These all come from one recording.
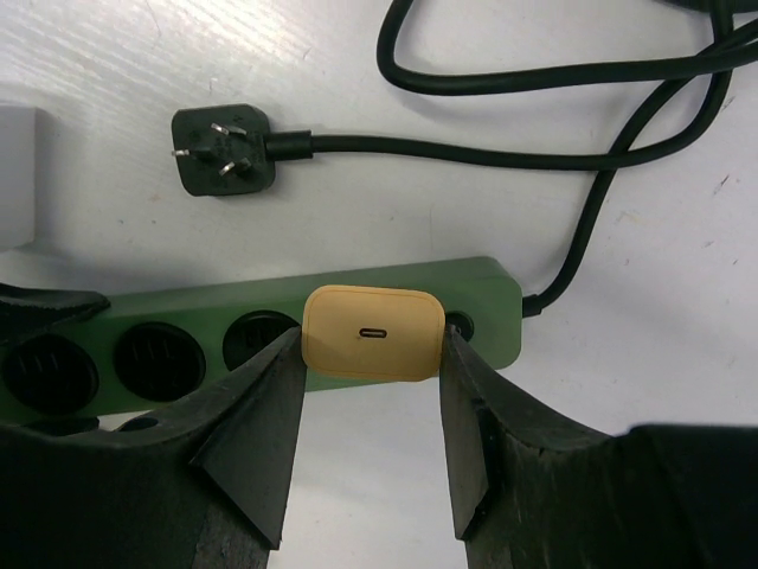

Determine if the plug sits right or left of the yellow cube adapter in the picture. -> left
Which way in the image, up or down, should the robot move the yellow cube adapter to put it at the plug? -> up
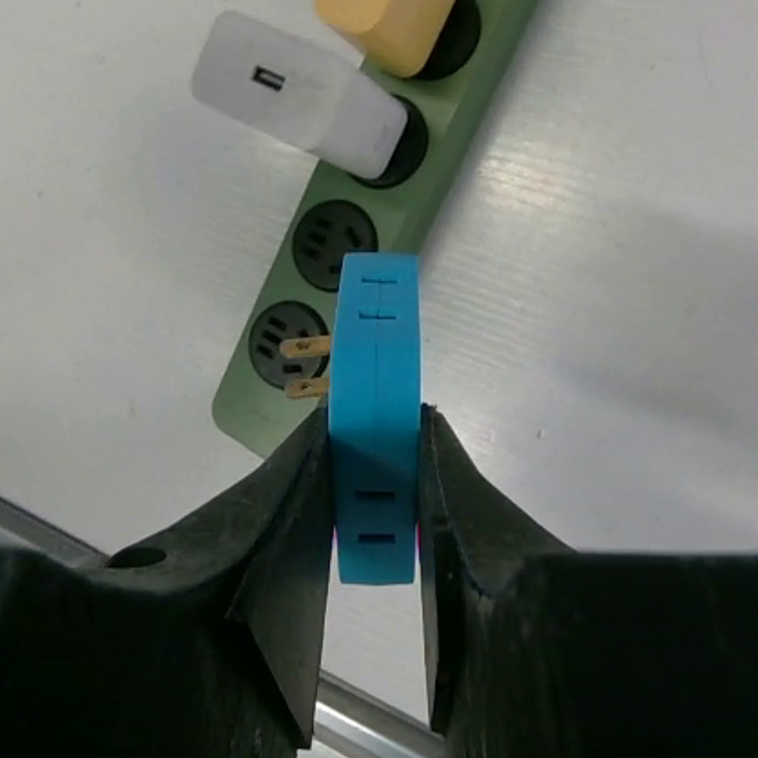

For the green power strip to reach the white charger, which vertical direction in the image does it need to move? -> up
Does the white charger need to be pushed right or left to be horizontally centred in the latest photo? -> right
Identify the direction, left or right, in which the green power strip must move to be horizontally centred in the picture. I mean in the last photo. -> right
